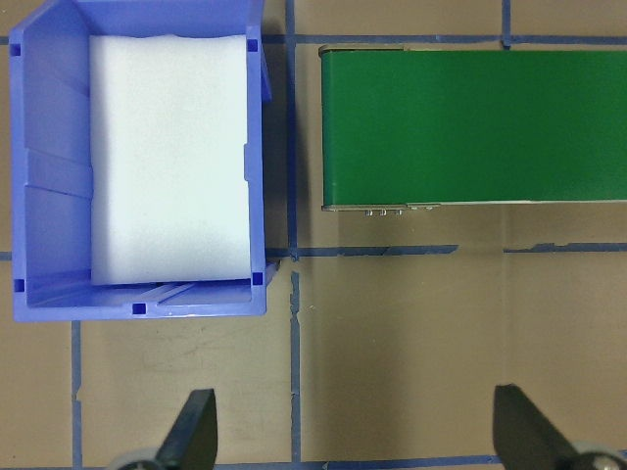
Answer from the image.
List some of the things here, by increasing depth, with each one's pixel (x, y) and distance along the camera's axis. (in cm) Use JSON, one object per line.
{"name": "blue plastic bin", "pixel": [52, 180], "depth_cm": 39.5}
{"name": "green box", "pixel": [402, 128], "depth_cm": 43.5}
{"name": "white foam sheet", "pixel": [170, 201], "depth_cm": 46.5}

